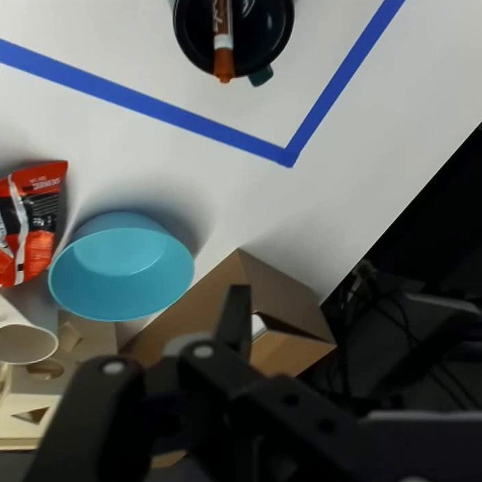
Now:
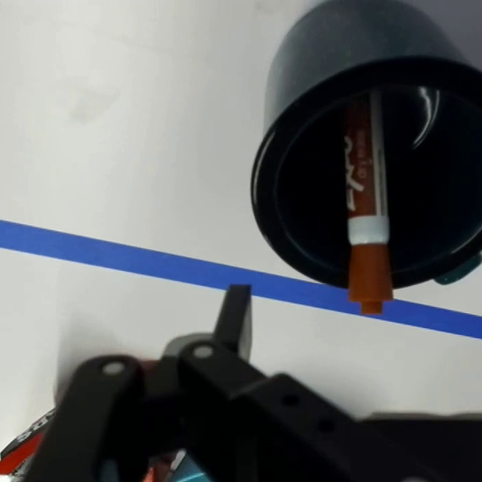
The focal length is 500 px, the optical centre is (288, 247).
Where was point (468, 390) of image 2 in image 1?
[260, 201]
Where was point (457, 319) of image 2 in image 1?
[257, 143]
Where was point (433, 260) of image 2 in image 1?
[248, 65]
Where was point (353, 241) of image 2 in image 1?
[216, 47]
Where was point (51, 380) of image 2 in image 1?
out of view
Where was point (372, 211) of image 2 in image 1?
[226, 31]
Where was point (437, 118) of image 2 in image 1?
[253, 1]
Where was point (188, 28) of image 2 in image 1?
out of view
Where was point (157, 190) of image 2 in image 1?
[84, 21]
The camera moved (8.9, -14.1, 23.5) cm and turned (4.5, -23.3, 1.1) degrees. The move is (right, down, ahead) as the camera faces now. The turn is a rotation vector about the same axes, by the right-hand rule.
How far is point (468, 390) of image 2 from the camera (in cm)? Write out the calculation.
In image 1: (260, 201)
Lens distortion: small
With the camera's turn undone = (260, 201) rotated by (-4.5, 23.3, -1.1) degrees = (470, 238)
Disparity in y = 238 - 390 = -152 px
Pixels from centre = 238 - 247 = -9 px
Depth = (focal length × move down - pixels from centre × move ahead) / disparity = (500 × (-14.1) - (-9) × 23.5) / (-152) = (-7050 - (-211.5)) / (-152) = -6838.5 / (-152) = 45.0 cm
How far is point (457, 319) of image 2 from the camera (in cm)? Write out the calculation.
In image 1: (257, 143)
Lens distortion: small
With the camera's turn undone = (257, 143) rotated by (-4.5, 23.3, -1.1) degrees = (465, 178)
Disparity in y = 178 - 319 = -141 px
Pixels from centre = 178 - 247 = -69 px
Depth = (focal length × move down - pixels from centre × move ahead) / disparity = (500 × (-14.1) - (-69) × 23.5) / (-141) = (-7050 - (-1621.5)) / (-141) = -5428.5 / (-141) = 38.5 cm
